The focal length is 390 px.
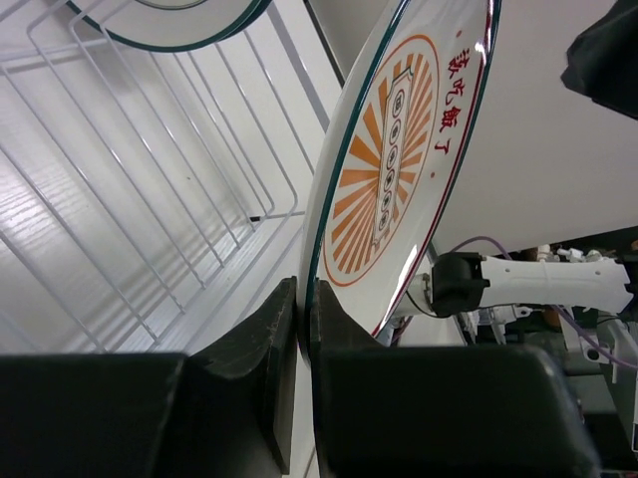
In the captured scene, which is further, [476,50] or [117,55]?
[117,55]

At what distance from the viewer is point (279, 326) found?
0.315 ft

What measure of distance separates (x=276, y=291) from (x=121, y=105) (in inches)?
10.30

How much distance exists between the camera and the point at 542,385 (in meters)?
0.03

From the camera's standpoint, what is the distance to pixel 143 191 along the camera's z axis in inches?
12.24

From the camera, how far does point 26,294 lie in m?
0.23

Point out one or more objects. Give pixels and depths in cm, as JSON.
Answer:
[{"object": "plate", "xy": [399, 149], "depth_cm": 19.2}]

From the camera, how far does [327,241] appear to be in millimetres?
159

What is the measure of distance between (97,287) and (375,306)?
0.609 feet

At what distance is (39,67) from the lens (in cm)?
26.3

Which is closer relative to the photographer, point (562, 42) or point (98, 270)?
point (98, 270)

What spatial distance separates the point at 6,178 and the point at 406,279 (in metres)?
0.25

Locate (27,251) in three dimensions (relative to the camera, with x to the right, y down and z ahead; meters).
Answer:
(-0.176, 0.007, 0.231)

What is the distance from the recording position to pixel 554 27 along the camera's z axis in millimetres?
666

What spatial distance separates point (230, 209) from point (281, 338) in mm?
325

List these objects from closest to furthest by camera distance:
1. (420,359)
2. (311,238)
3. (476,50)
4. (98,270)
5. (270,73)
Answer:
1. (420,359)
2. (311,238)
3. (476,50)
4. (98,270)
5. (270,73)

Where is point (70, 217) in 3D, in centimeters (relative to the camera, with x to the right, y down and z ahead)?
(-16.8, -1.5, 25.7)

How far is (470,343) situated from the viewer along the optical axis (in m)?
1.13
